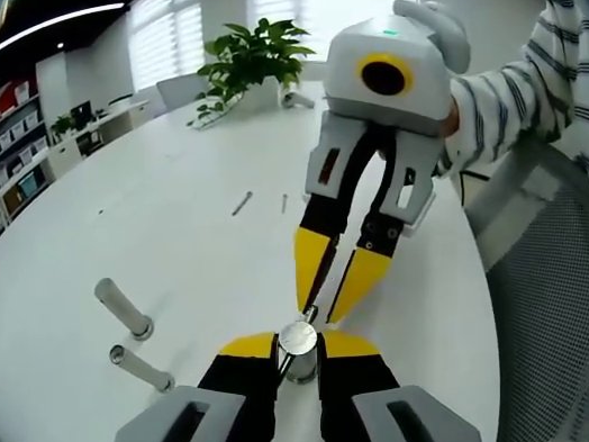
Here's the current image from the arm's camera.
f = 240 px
> Next: the surface at (372, 281) or the surface at (341, 47), which is closer to the camera?
The surface at (341, 47)
> Would you say the surface at (447, 83) or the surface at (141, 178) is farther from the camera?
The surface at (141, 178)
> Is distance camera to the surface at (404, 212) smaller than 0.2 m? Yes or no?
Yes
> distance the surface at (404, 212) and the surface at (141, 178)
Round it.
0.49 m
> What distance separates the surface at (209, 409) from the camera? Round it.
0.05 m
